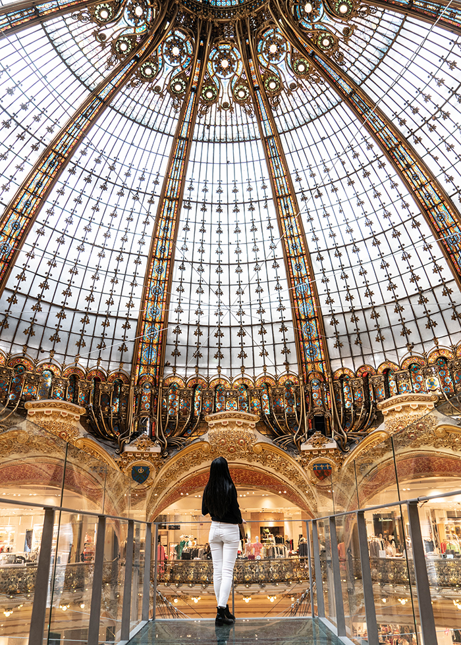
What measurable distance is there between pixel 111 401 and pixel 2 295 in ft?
21.6

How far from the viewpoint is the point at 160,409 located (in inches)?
868

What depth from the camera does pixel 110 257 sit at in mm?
22312

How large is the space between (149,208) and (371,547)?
20.2m

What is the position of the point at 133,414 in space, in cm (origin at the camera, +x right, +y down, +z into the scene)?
(-448, 426, 2172)

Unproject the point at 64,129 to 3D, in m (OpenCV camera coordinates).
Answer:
(-6.81, -7.89, 19.31)

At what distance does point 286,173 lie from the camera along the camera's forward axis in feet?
72.3

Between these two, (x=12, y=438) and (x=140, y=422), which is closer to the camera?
(x=12, y=438)

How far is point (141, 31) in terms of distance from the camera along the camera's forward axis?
18.9m

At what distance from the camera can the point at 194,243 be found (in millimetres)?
23438

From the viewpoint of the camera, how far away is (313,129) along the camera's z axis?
21.4 m

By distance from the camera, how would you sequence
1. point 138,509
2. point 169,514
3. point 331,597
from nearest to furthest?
point 331,597 → point 169,514 → point 138,509

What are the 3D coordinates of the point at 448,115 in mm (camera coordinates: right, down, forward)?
(8469, -8059, 18344)

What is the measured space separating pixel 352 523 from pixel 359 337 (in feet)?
59.4

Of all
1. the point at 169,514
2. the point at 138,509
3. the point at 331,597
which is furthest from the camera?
the point at 138,509

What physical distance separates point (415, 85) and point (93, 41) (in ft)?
41.5

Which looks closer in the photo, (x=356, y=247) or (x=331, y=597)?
(x=331, y=597)

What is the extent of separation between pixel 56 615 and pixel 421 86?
20678 mm

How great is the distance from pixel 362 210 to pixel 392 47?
651cm

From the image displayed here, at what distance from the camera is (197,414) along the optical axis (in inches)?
869

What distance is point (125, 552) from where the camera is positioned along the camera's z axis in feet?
19.1

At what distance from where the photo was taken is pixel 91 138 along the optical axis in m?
20.3

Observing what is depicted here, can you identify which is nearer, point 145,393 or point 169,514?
point 169,514
